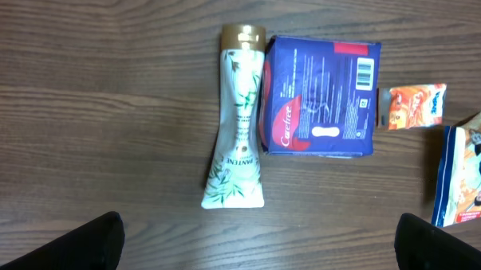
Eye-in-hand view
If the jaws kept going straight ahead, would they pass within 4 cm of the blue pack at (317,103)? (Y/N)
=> N
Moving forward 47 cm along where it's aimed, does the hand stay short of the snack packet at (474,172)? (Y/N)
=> N
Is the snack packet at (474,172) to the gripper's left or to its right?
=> right
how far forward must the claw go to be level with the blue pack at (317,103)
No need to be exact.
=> approximately 7 in
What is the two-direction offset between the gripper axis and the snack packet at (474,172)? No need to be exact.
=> 11 in to the right, 4 in down
